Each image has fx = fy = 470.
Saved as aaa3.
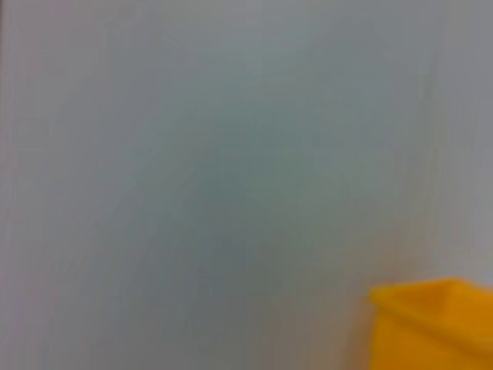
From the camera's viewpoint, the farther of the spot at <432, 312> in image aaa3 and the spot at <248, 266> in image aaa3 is the spot at <432, 312> in image aaa3.
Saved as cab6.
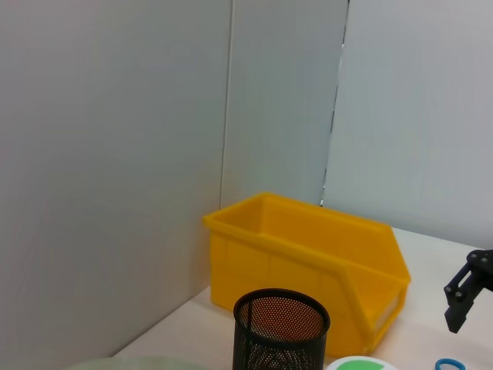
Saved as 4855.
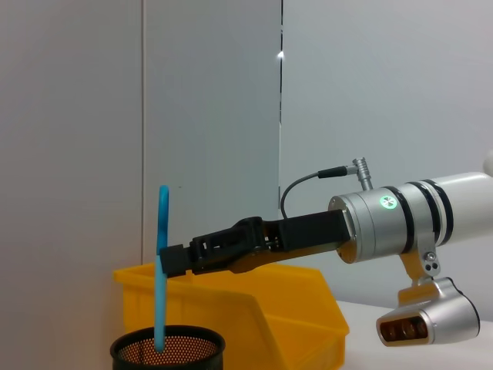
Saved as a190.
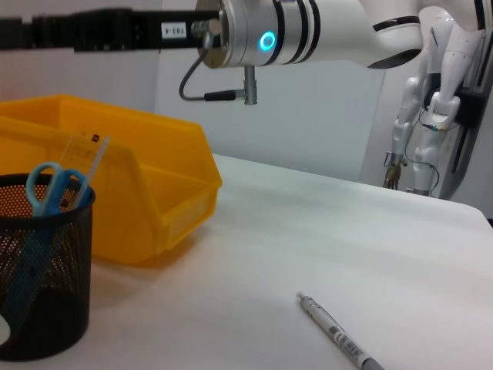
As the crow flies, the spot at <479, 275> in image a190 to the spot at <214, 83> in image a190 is 536 millimetres.
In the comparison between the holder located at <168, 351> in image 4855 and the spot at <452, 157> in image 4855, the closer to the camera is the holder located at <168, 351> in image 4855.
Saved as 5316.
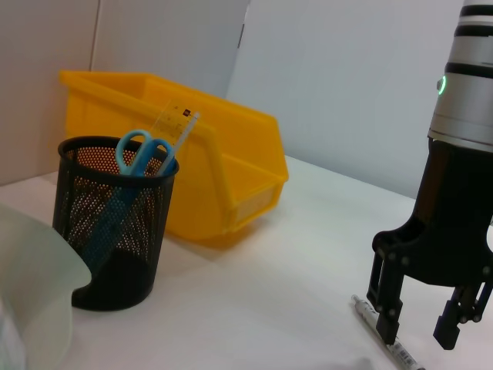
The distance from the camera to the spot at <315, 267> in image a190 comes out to 497 millimetres.
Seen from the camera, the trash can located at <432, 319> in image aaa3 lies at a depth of 402 millimetres.
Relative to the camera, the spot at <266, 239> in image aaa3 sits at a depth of 379 millimetres.
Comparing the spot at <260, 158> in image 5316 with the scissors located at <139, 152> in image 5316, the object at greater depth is the spot at <260, 158> in image 5316.
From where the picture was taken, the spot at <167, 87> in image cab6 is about 481 millimetres away.
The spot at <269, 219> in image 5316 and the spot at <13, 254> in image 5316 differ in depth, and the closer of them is the spot at <13, 254> in image 5316.
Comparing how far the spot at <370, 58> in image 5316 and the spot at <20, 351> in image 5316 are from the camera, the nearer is the spot at <20, 351> in image 5316.
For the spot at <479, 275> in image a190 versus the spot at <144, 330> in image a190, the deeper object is the spot at <479, 275> in image a190.
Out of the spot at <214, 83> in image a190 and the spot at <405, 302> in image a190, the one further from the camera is the spot at <214, 83> in image a190.
